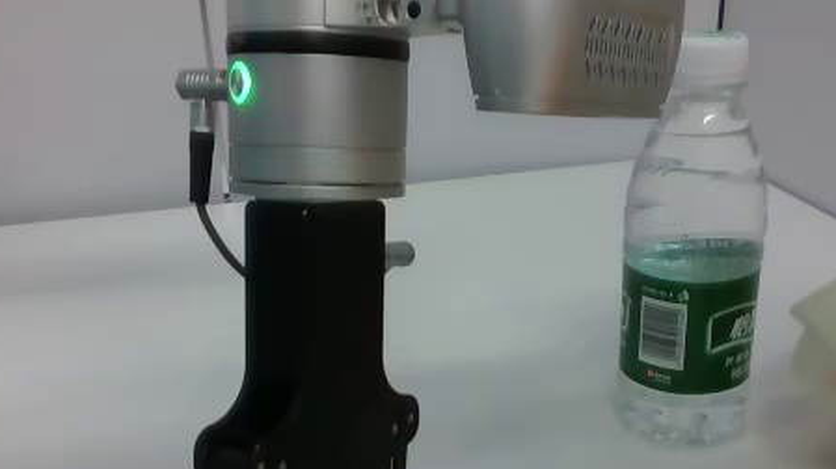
Q1. Work out how long the bottle is. In cm, please.
A1. ~18.1 cm.

